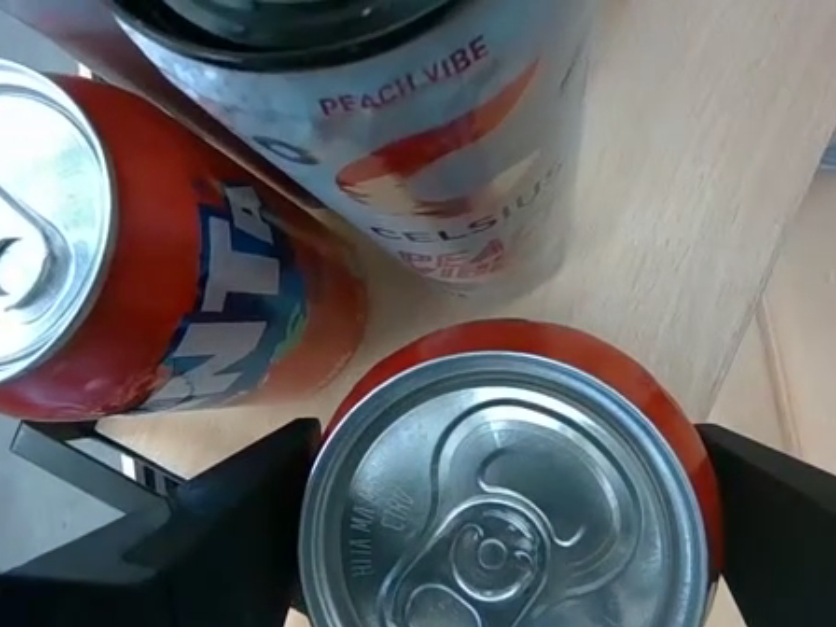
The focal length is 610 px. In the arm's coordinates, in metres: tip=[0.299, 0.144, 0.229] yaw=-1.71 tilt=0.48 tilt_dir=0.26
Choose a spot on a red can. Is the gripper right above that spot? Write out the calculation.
Red can: pixel (506, 502)
Spot straight below the gripper: (507, 446)
Gap right in the picture ≈ 0.003 m
Gap up in the picture ≈ -0.006 m
Picture right, in the arm's axes = (cos(yaw), sin(yaw)) = (cos(-1.71), sin(-1.71)) = (-0.139, -0.990)
Picture up, in the arm's axes = (-sin(yaw), cos(yaw)) = (0.990, -0.139)
Move = gap right · picture right + gap up · picture up = 0.003 · (-0.139, -0.990) + (-0.006) · (0.990, -0.139) = (-0.006, -0.002) m
Goal = tip + move = (0.299, 0.144) + (-0.006, -0.002) = (0.293, 0.142) m
Length of the move = √((-0.006)² + (-0.002)²) = 0.006 m
Lined up (within 0.02 m)? 0.006 < 0.02, so yes
